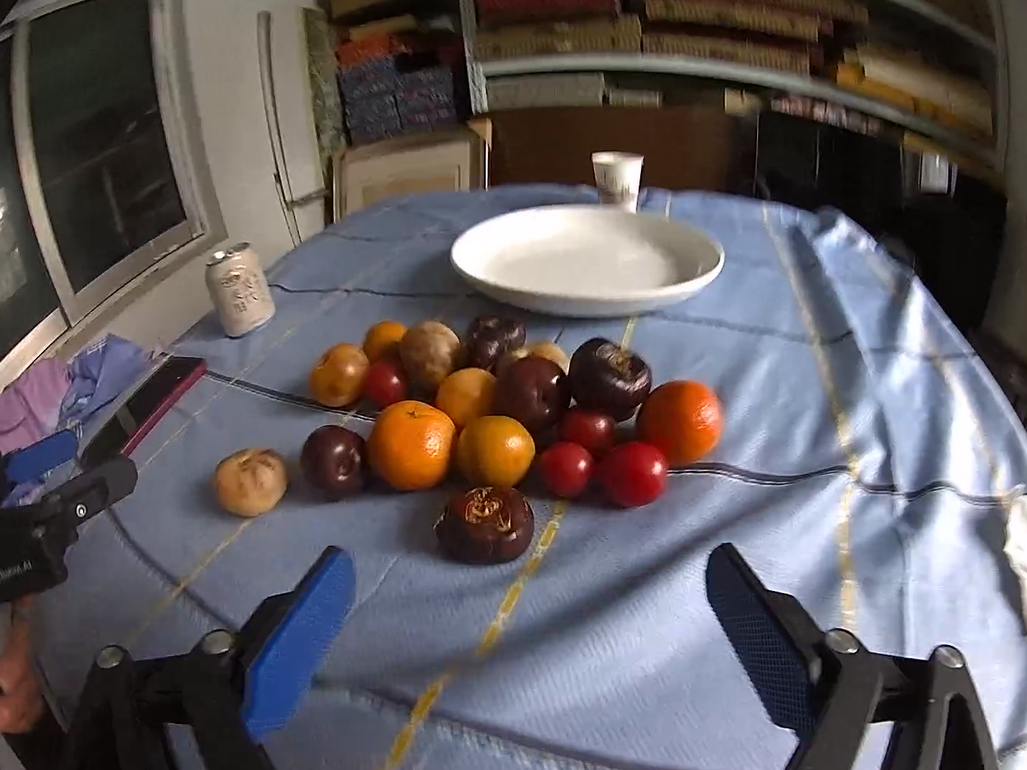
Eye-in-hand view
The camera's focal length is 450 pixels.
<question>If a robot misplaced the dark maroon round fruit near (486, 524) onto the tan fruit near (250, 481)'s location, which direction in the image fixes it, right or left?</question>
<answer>right</answer>
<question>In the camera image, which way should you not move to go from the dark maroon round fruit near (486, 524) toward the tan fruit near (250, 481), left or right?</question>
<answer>right</answer>
